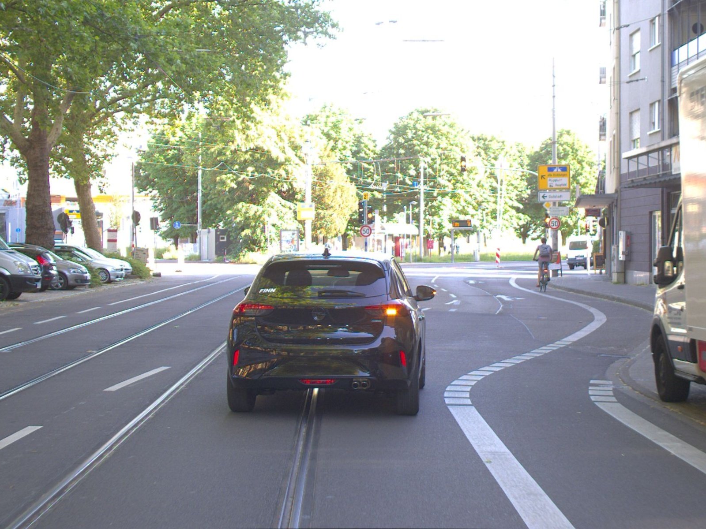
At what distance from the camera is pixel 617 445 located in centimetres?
1168

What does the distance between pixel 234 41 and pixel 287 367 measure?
52.1 metres

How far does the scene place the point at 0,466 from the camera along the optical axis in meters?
10.2

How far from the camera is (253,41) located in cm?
6300

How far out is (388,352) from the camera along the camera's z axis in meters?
12.5

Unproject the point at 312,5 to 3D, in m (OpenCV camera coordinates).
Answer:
(-1.59, -10.07, 59.23)

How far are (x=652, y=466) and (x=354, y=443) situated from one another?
2250mm

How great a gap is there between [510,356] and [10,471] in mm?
11665

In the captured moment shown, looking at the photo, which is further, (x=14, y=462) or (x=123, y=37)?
(x=123, y=37)

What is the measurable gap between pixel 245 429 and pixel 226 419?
54cm

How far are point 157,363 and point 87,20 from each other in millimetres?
26248

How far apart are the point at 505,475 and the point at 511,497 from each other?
936 millimetres

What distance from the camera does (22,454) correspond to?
10.8 metres

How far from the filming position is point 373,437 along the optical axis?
1185 cm

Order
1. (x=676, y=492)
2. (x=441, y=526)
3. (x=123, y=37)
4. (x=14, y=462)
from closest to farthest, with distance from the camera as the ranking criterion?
(x=441, y=526) → (x=676, y=492) → (x=14, y=462) → (x=123, y=37)

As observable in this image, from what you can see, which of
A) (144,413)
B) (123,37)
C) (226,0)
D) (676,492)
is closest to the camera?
(676,492)

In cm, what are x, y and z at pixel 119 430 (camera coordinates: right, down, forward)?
(-189, 134, 1230)

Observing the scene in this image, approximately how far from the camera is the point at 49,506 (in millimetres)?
8852

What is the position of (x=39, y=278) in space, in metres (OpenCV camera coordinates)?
(-8.62, 0.39, 41.66)

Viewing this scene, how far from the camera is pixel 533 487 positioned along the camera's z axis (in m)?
9.57

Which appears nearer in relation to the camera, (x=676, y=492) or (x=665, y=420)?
(x=676, y=492)

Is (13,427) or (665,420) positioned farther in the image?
(665,420)

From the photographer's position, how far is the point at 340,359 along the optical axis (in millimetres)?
12428
